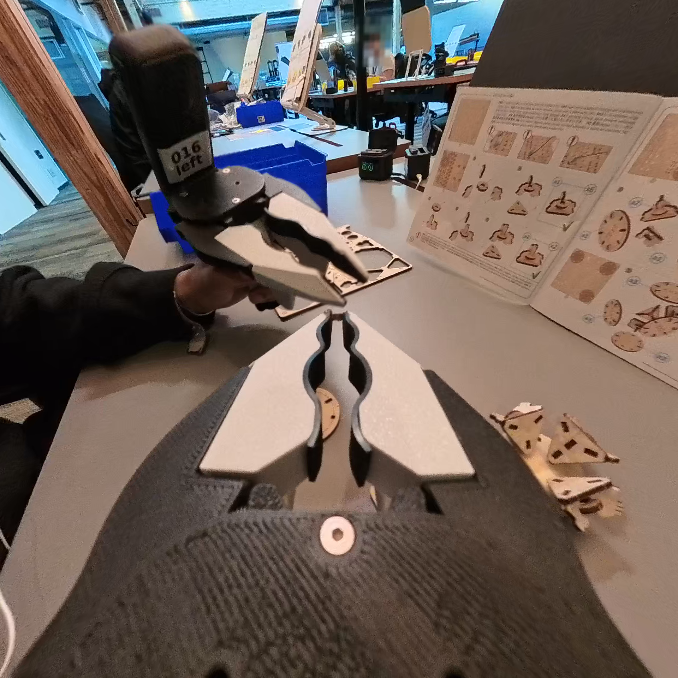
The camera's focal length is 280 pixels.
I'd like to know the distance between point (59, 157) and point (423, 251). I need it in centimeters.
194.1 centimeters
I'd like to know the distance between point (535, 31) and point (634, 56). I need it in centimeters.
10.9 centimeters
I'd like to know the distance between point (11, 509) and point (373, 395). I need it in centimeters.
29.3 centimeters
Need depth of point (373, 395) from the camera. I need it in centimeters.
8.4 centimeters
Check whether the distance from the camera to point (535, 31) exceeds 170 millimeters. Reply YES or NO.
YES
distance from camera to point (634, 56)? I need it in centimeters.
22.7 centimeters
